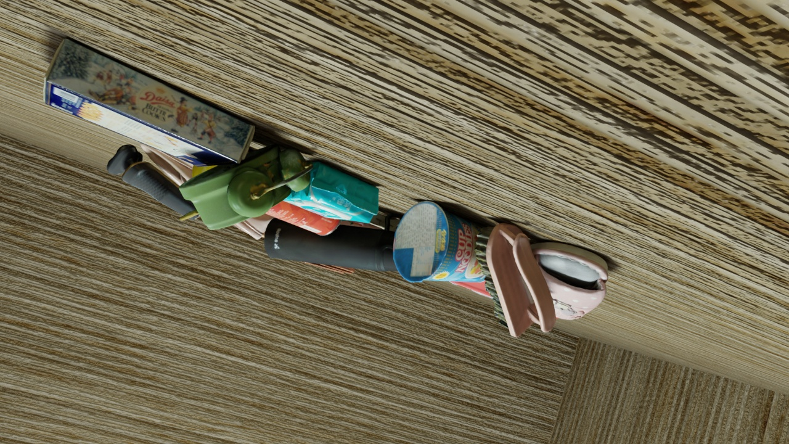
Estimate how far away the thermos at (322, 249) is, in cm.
89.1
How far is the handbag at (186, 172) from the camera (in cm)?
94.1
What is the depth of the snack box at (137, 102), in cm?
59.8
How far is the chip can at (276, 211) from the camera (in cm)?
78.5
